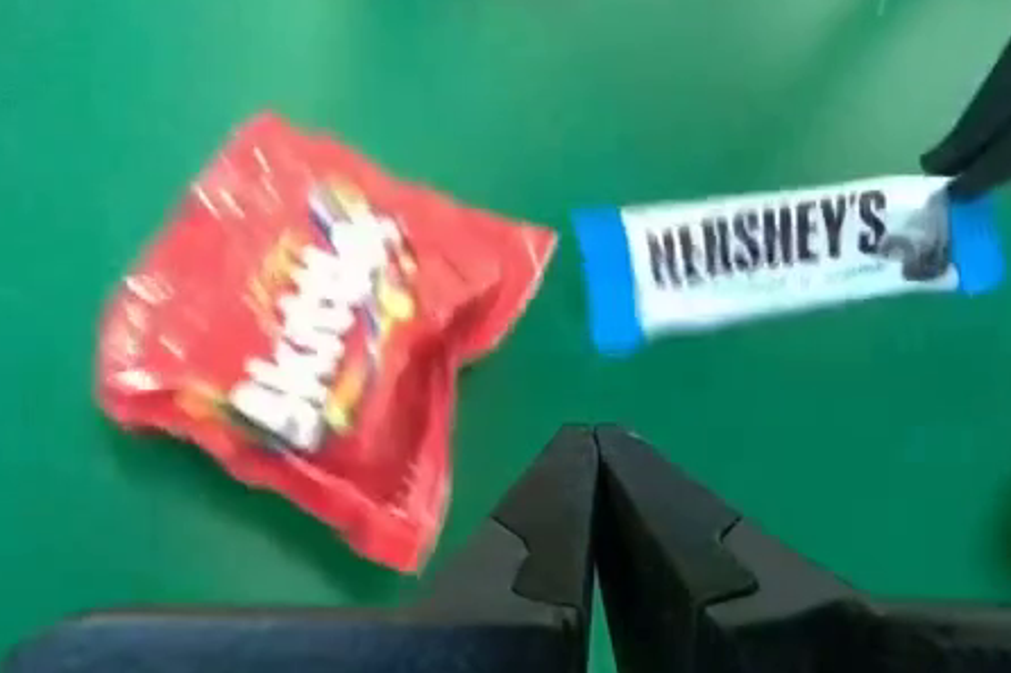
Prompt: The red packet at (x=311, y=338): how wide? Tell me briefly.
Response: Somewhere near 6.5 cm.

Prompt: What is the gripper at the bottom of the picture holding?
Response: It isn't holding anything; its jaws are closed and empty.

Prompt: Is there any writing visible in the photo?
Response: Yes, there is.

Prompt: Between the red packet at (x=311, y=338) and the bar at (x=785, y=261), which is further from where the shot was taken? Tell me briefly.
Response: The bar is the farther one.

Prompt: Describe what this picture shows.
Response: A red Skittles bag and a white and blue Hershey's bar are on a green surface, with a closed black gripper at the bottom and a dark tip touching the Hershey's bar at the right.

